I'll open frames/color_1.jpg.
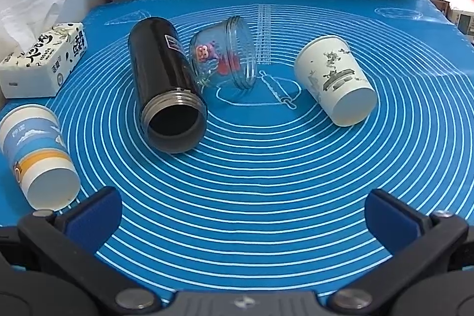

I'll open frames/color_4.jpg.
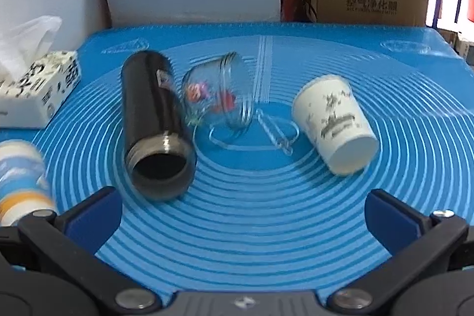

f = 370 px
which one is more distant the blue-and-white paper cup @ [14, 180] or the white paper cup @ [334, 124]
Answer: The white paper cup.
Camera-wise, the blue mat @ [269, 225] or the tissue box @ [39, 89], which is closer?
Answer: The blue mat.
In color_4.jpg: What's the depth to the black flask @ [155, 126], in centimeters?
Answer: 31 centimetres.
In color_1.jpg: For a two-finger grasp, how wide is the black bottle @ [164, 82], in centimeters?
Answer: 6 centimetres.
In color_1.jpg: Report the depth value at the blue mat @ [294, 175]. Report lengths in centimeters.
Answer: 31 centimetres.
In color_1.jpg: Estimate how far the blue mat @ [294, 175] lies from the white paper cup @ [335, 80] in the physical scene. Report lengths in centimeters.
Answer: 10 centimetres.
